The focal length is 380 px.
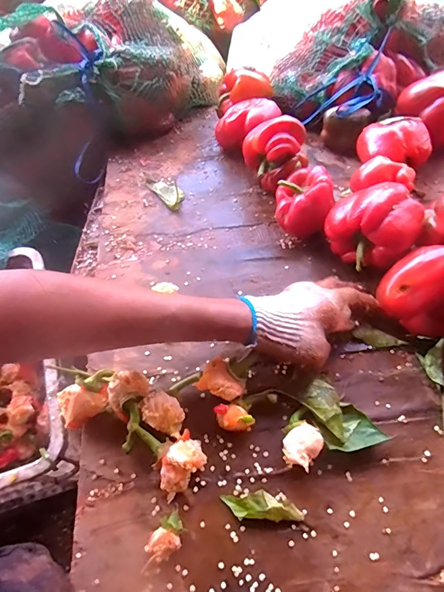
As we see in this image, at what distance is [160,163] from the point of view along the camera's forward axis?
618mm

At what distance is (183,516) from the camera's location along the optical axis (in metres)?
0.358

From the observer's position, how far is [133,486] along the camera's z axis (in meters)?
0.371

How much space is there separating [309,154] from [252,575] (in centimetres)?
58.5

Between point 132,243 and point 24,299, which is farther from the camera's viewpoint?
point 132,243

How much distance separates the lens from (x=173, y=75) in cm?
61.1

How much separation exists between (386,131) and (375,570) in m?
0.531

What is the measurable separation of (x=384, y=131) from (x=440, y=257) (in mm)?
236

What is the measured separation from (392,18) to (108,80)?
18.01 inches

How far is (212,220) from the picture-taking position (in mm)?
549

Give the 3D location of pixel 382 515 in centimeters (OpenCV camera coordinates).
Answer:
(15.1, 20.7, 35.8)

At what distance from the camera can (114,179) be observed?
1.967 ft

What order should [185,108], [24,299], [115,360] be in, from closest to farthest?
1. [24,299]
2. [115,360]
3. [185,108]

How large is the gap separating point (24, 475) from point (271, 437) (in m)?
0.294

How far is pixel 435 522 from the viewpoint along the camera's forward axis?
35.6 centimetres

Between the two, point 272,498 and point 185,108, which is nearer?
point 272,498

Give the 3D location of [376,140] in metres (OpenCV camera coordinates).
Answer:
(0.224, -0.225, 0.548)

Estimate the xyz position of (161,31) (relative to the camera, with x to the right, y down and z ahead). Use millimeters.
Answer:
(-104, -456, 653)

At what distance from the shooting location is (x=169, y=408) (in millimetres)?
370

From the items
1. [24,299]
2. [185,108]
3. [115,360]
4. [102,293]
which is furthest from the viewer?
[185,108]

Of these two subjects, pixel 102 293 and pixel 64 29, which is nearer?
pixel 102 293

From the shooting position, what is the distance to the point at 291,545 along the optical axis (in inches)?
13.62

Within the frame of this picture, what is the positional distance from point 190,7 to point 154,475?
0.859m
